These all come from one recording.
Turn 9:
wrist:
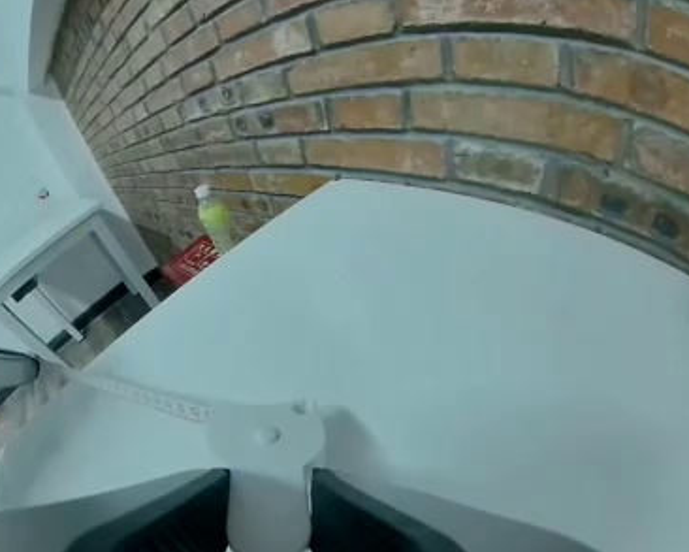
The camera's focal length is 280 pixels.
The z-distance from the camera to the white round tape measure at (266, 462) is 86 millimeters.
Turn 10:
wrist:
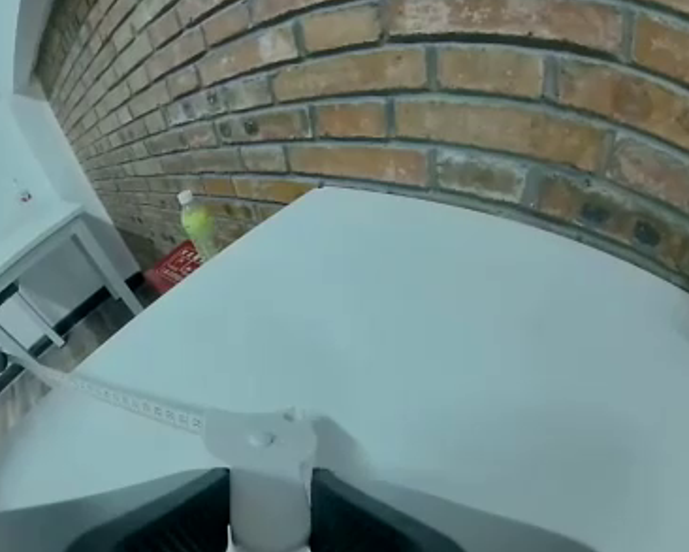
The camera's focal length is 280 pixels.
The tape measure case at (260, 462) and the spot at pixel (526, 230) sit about 353 millimeters from each other.
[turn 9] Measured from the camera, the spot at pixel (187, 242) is 1059 millimeters away.
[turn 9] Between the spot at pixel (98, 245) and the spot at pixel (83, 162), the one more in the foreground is the spot at pixel (83, 162).
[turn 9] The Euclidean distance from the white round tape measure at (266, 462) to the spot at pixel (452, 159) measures 377 millimeters.
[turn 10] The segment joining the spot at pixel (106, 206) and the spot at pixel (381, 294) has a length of 1701 millimeters.
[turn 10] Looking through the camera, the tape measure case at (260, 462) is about 86 millimeters away.
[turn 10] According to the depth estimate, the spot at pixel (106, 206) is 1241 millimeters from the camera.
